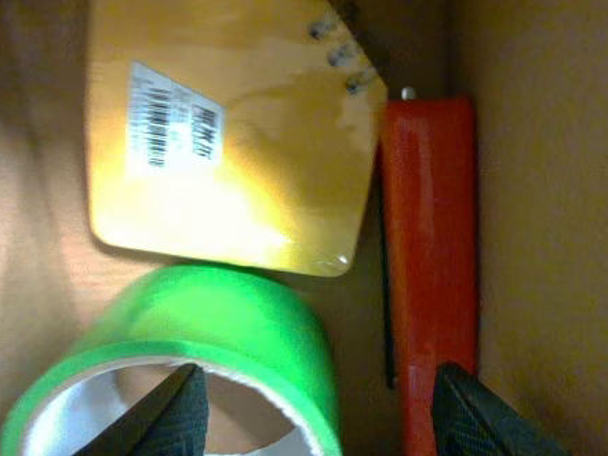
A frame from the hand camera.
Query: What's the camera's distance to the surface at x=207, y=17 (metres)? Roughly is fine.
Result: Approximately 0.12 metres.
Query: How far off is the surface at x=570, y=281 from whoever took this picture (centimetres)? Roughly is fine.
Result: 7 centimetres from the camera.
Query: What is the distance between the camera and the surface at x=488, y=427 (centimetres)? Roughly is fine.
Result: It's 6 centimetres away.
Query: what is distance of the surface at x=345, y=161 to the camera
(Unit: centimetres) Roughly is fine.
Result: Somewhere near 12 centimetres.
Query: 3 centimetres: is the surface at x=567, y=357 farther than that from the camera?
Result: Yes.
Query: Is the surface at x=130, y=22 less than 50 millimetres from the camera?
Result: No.
